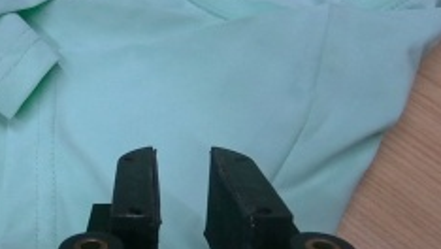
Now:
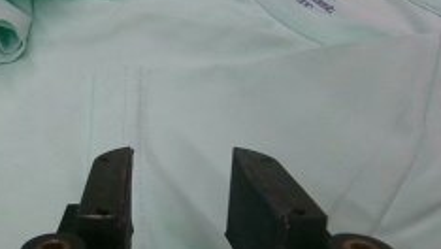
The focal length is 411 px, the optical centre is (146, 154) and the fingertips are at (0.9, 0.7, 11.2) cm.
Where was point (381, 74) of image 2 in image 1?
[278, 44]
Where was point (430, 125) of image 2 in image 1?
[320, 88]
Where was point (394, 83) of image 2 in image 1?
[289, 52]
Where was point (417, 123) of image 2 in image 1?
[309, 87]
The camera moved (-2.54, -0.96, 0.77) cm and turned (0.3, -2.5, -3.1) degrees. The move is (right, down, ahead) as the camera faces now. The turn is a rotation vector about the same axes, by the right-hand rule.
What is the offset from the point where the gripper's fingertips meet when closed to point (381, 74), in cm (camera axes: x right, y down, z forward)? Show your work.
Match in image 1: (278, 44)
Lens distortion: small
Without the rotation = (278, 44) rotated by (-0.3, 2.5, 3.1) degrees = (304, 53)
Parallax in x = 304 - 381 = -77 px
Pixels from centre = 304 - 146 = 158 px
Depth = (focal length * move right - pixels from centre * move ahead) / parallax = (411 * (-2.54) - 158 * 0.77) / (-77) = (-1043.94 - 121.66) / (-77) = -1165.6 / (-77) = 15.1 cm
Right of the camera = (x - centre x) * depth / focal length = (381 - 146) * 15.1 / 411 = 8.6 cm
Down from the camera = (y - centre y) * depth / focal length = (74 - 154) * 15.1 / 411 = -2.9 cm
Offset = (right, down, depth) - fingertips = (8.6, -2.9, 15.1) - (0.9, 0.7, 11.2) = (7.7, -3.6, 3.9) cm
Between the fingers? no
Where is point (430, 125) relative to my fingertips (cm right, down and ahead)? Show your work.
Match in image 1: (320, 88)
Lens distortion: small
Without the rotation = (320, 88) rotated by (-0.3, 2.5, 3.1) degrees = (345, 99)
Parallax in x = 345 - 430 = -85 px
Pixels from centre = 345 - 146 = 199 px
Depth = (focal length * move right - pixels from centre * move ahead) / parallax = (411 * (-2.54) - 199 * 0.77) / (-85) = (-1043.94 - 153.23) / (-85) = -1197.17 / (-85) = 14.1 cm
Right of the camera = (x - centre x) * depth / focal length = (430 - 146) * 14.1 / 411 = 9.7 cm
Down from the camera = (y - centre y) * depth / focal length = (125 - 154) * 14.1 / 411 = -1.0 cm
Offset = (right, down, depth) - fingertips = (9.7, -1.0, 14.1) - (0.9, 0.7, 11.2) = (8.8, -1.7, 2.9) cm
Between the fingers? no
